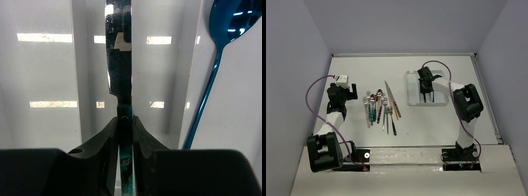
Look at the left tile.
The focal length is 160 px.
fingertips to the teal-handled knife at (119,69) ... 6 centimeters.
